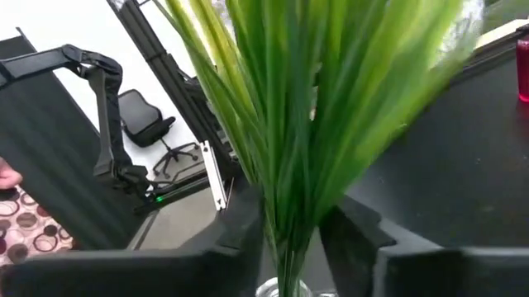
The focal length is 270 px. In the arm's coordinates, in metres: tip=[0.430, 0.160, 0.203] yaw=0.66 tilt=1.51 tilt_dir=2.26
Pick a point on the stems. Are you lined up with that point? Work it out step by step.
Stems: pixel (284, 157)
Going straight down, the gripper lands at: (296, 194)
Error right in the picture ≈ 0.006 m (measured in the arm's xy plane; from this camera angle, the point appears left of the landing spot)
Error up in the picture ≈ -0.017 m (measured in the arm's xy plane; from this camera angle, the point appears above the landing spot)
Picture right, in the arm's axes = (cos(yaw), sin(yaw)) = (cos(0.66), sin(0.66)) = (0.790, 0.613)
Picture up, in the arm's axes = (-sin(yaw), cos(yaw)) = (-0.613, 0.790)
Move = error right × picture right + error up × picture up = 0.006 × (0.790, 0.613) + (-0.017) × (-0.613, 0.790) = (0.015, -0.010) m
Target = tip + move = (0.430, 0.160) + (0.015, -0.010) = (0.445, 0.150) m
Length of the move = √(0.015² + (-0.010)²) = 0.018 m
Lined up (within 0.02 m)? 0.018 < 0.02, so yes
